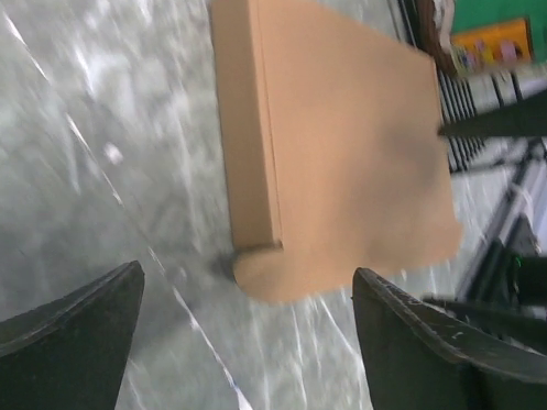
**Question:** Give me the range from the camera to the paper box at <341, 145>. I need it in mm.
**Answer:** 243mm

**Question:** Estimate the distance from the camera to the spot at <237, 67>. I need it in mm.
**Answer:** 213mm

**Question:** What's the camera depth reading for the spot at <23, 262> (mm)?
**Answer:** 151mm

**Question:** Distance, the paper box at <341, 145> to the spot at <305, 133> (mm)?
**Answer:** 30mm

